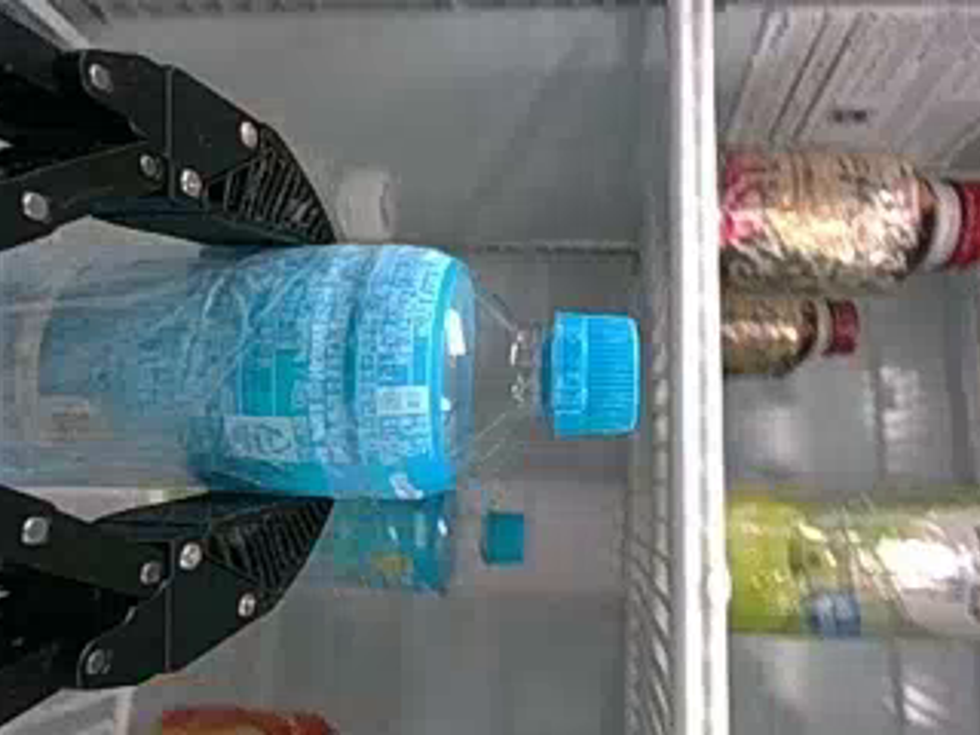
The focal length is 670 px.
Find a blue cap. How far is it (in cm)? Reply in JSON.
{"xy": [592, 365], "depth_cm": 17.5}
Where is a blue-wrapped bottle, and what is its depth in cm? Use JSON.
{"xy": [320, 372], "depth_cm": 15.3}
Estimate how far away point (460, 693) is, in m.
0.51
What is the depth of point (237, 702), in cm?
48.8
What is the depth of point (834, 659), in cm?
50.4
